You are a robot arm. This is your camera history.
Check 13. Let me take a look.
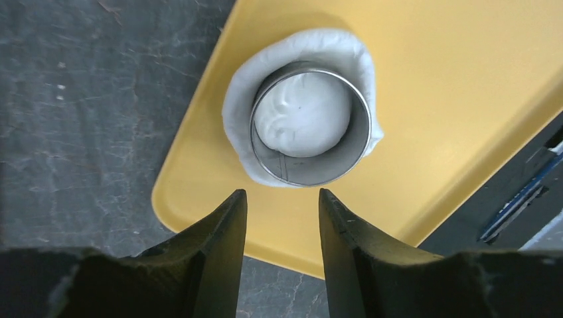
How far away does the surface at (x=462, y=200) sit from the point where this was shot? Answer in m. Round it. about 0.24 m
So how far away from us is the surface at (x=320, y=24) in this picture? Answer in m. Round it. about 0.17 m
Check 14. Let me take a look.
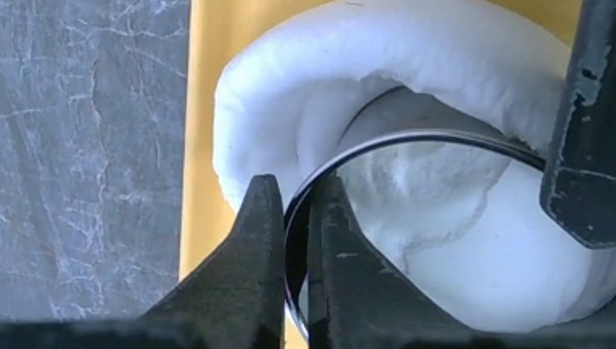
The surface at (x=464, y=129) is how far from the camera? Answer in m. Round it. about 0.12 m
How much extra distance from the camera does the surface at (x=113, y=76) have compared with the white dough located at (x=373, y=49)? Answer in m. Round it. about 0.07 m
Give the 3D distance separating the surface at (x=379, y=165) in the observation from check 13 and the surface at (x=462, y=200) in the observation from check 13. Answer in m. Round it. about 0.08 m
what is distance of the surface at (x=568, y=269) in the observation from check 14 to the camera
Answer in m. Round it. about 0.15 m
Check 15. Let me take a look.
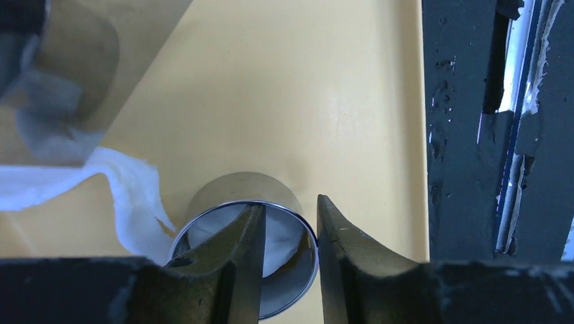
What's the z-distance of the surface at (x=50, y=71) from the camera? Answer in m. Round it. about 0.13 m
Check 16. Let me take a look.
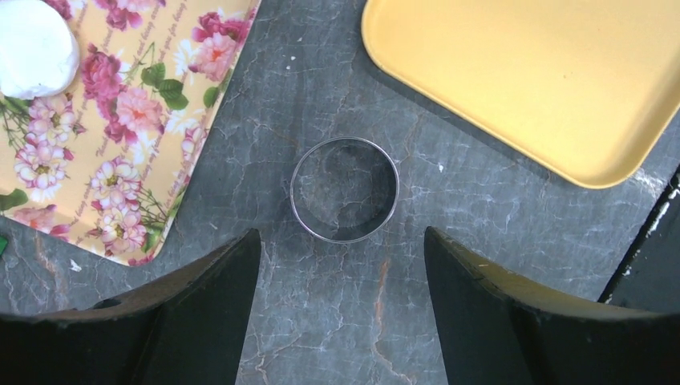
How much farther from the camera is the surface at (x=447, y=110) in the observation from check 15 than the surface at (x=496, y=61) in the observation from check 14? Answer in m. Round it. 0.05 m
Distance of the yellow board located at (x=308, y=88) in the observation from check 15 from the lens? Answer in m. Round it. about 0.15 m
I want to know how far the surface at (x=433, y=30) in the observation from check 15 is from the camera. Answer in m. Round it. about 0.15 m
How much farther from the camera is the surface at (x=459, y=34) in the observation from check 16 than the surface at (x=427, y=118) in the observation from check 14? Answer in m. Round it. 0.12 m
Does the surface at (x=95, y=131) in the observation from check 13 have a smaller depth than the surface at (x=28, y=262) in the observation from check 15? no
